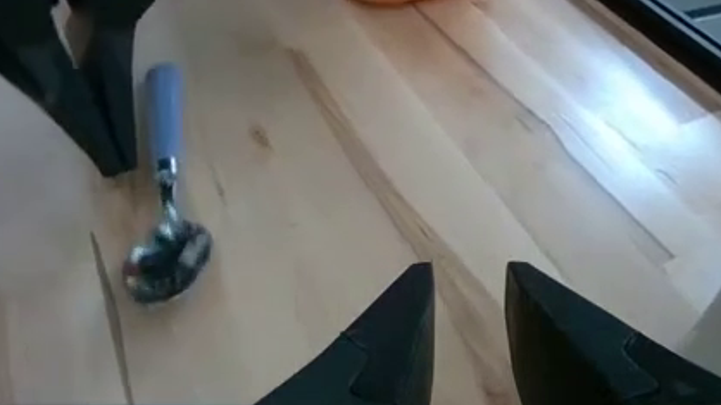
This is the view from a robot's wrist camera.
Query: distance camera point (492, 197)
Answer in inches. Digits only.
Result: 10.6
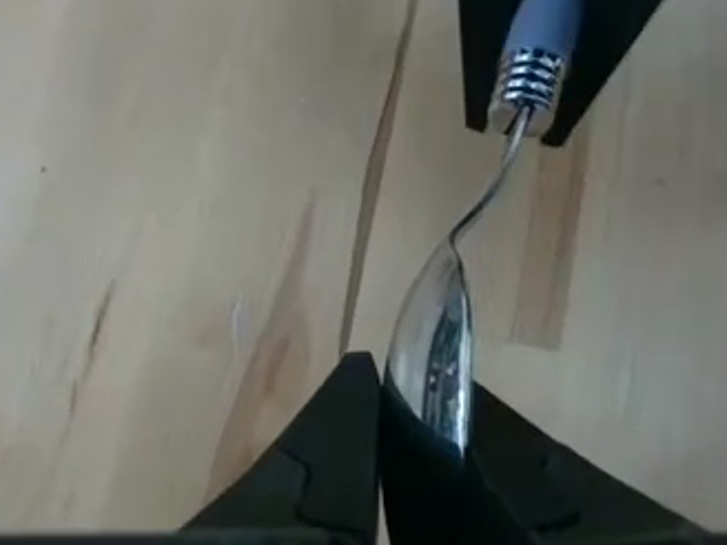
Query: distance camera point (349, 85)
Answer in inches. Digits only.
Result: 6.6
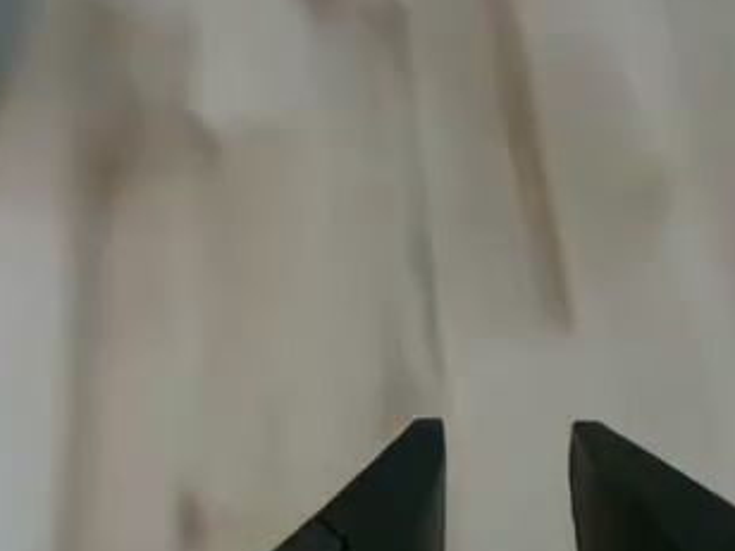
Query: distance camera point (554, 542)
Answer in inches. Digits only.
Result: 8.3
